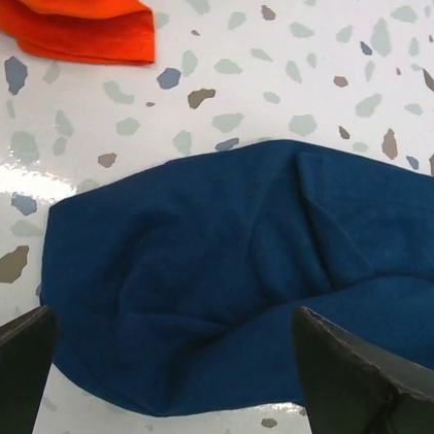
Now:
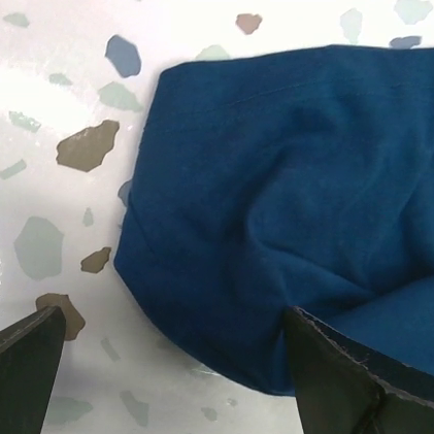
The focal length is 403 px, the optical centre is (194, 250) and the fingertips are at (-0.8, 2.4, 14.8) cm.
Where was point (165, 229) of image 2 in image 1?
[66, 312]
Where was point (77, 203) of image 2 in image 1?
[8, 305]
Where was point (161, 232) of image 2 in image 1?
[63, 315]
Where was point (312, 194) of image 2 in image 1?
[169, 268]
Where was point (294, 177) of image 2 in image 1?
[152, 260]
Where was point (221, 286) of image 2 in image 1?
[110, 346]
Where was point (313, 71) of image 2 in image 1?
[153, 185]
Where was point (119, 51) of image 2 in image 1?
[20, 199]
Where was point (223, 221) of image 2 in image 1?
[105, 300]
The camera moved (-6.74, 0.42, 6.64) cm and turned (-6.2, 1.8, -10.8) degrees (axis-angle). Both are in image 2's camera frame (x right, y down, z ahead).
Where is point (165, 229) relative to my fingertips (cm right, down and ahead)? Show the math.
Same point in image 1: (66, 312)
Lens distortion: small
Without the rotation = (66, 312) rotated by (6.2, -1.8, 10.8) degrees = (48, 242)
Parallax in x = 48 - 165 = -117 px
Pixels from centre = 48 - 194 = -146 px
Depth = (focal length * move right - pixels from centre * move ahead) / parallax = (403 * (-6.74) - (-146) * 6.64) / (-117) = (-2716.22 - (-969.44)) / (-117) = -1746.78 / (-117) = 14.9 cm
Right of the camera = (x - centre x) * depth / focal length = (165 - 194) * 14.9 / 403 = -1.1 cm
Down from the camera = (y - centre y) * depth / focal length = (229 - 250) * 14.9 / 403 = -0.8 cm
From the fingertips = (right, down, depth) - fingertips = (-1.1, -0.8, 14.9) - (-0.8, 2.4, 14.8) = (-0.3, -3.2, 0.1) cm
Is that point where the fingertips would close? no
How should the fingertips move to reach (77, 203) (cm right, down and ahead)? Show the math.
Same point in image 1: (8, 305)
Lens distortion: small
Without the rotation = (8, 305) rotated by (6.2, -1.8, 10.8) degrees = (-10, 225)
Parallax in x = -10 - 77 = -87 px
Pixels from centre = -10 - 194 = -204 px
Depth = (focal length * move right - pixels from centre * move ahead) / parallax = (403 * (-6.74) - (-204) * 6.64) / (-87) = (-2716.22 - (-1354.56)) / (-87) = -1361.66 / (-87) = 15.7 cm
Right of the camera = (x - centre x) * depth / focal length = (77 - 194) * 15.7 / 403 = -4.6 cm
Down from the camera = (y - centre y) * depth / focal length = (203 - 250) * 15.7 / 403 = -1.8 cm
From the fingertips = (right, down, depth) - fingertips = (-4.6, -1.8, 15.7) - (-0.8, 2.4, 14.8) = (-3.8, -4.2, 0.9) cm
Is that point where the fingertips would close? no
